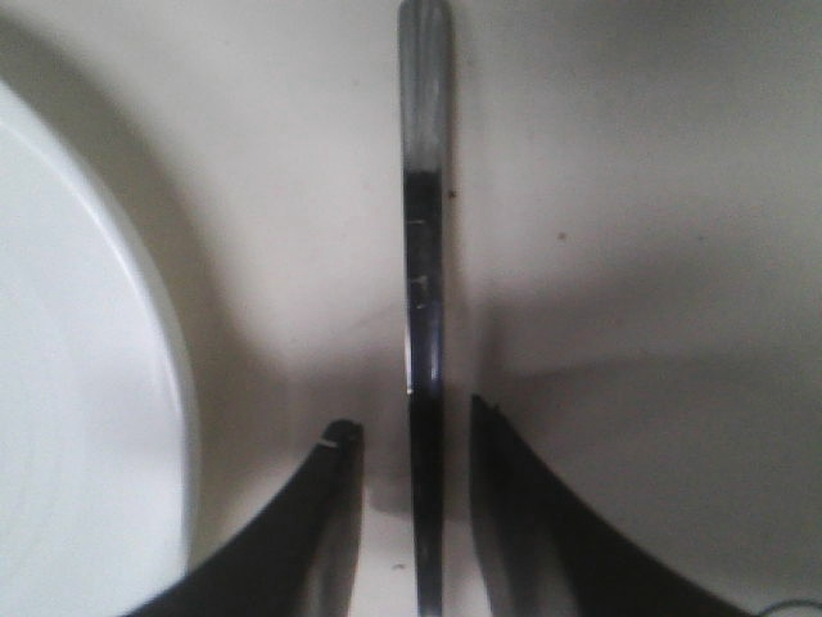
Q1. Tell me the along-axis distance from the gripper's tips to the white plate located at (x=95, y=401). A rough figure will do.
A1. ~2 cm.

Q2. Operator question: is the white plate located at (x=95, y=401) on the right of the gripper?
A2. Nope.

